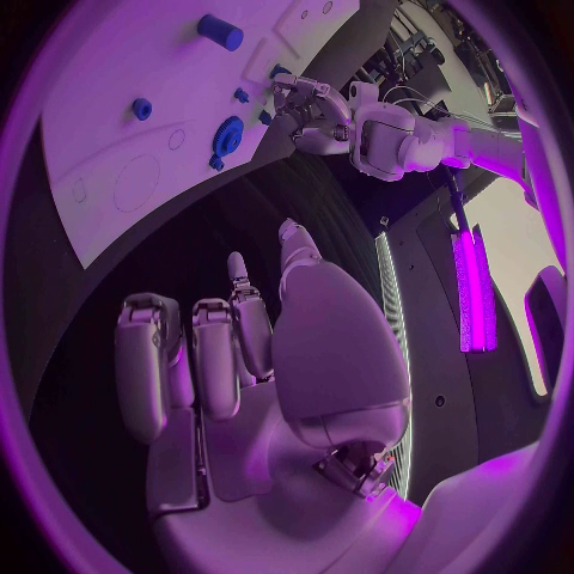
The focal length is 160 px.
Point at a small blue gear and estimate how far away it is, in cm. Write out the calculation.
Position in the image: (227, 138)
Edges: (218, 156), (238, 117)
Span in pixels = sqrt((238 - 218)^2 + (156 - 117)^2) = 44 px
Actual span ≈ 5.8 cm
Depth = focal length * actual span / span in pixels = 160 * 5.8 / 44 = 21.1 cm
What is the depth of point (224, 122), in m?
0.181
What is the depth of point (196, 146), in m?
0.174
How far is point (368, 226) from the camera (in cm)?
266.2
